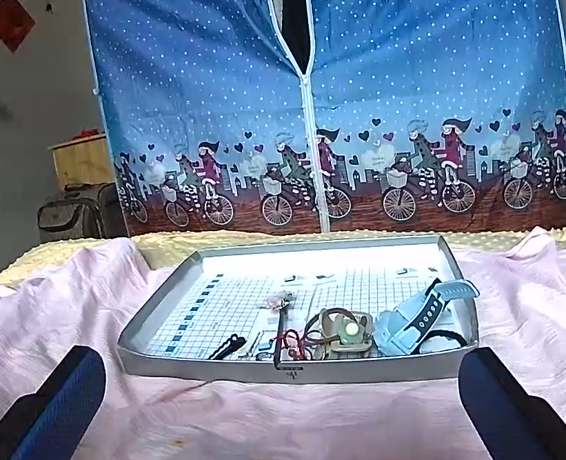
**Question:** Along the viewing direction, how far away is pixel <61, 284>?
[a] 0.56 meters
[b] 1.21 meters
**Answer:** a

**Question:** Measure the straight-line distance from pixel <316, 452> to pixel <82, 99>.
[a] 2.97 meters
[b] 1.65 meters
**Answer:** a

**Question:** Quick one: depth of pixel <78, 201>?
[a] 0.79 meters
[b] 2.87 meters
[c] 0.41 meters
[d] 1.50 meters
**Answer:** d

**Question:** i need the depth for pixel <82, 99>
[a] 2.64 meters
[b] 4.56 meters
**Answer:** a

**Question:** What's farther from the viewpoint: pixel <95, 235> or pixel <74, 104>?
[a] pixel <74, 104>
[b] pixel <95, 235>
**Answer:** a

**Question:** Find the real distance, not the image one, between pixel <407, 75> and pixel <78, 201>.
[a] 1.25 meters
[b] 2.31 meters
**Answer:** a

